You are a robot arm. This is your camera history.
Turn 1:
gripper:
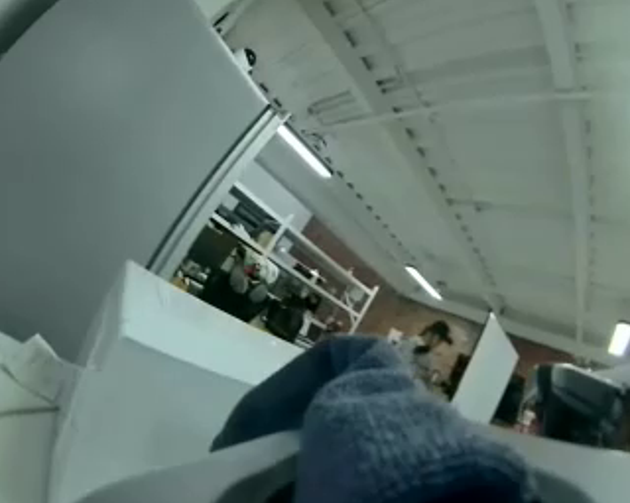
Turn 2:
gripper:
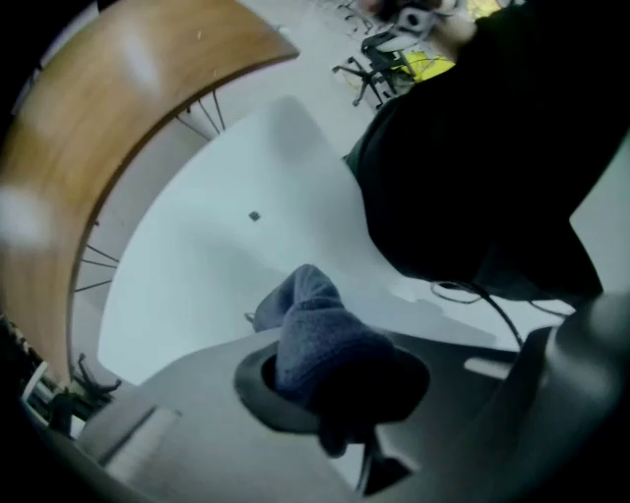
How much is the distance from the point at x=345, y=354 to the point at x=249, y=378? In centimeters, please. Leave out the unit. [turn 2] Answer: 5.0
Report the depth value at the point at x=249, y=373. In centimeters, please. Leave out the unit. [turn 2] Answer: 5.8
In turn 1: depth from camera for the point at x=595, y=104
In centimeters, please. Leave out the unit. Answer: 110.8
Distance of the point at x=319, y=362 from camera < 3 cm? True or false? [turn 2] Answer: false
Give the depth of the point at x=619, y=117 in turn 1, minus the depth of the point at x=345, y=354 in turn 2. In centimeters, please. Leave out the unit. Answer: 98.4
